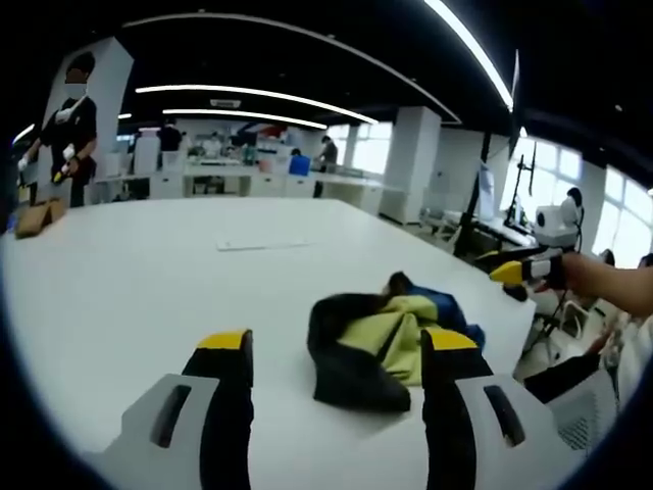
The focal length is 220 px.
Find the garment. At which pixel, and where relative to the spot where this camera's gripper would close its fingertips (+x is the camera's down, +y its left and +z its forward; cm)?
(393,342), offset (8.0, -7.6, 12.5)

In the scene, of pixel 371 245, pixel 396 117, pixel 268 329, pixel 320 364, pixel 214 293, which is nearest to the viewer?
pixel 320 364

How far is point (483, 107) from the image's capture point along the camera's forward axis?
8.974 ft

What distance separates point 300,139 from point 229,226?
5.81 meters

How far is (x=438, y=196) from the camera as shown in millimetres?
4280

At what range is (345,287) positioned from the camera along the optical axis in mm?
430

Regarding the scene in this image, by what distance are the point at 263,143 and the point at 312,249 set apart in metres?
5.83

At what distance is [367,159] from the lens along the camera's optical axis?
526.2 cm

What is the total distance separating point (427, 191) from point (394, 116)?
1.99 meters

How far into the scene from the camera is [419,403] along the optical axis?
0.626 ft

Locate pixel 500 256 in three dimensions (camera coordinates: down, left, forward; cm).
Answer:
(2.5, -25.3, 26.3)

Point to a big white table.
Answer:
(153, 276)

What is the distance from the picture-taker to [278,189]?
2.41 m

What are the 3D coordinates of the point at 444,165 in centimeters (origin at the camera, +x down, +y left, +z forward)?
(-163.9, -237.8, 413.7)

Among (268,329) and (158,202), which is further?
(158,202)

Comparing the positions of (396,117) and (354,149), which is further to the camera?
(354,149)

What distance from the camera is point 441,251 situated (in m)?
0.75

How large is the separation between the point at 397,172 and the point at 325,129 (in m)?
2.93

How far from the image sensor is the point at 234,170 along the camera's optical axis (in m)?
2.40
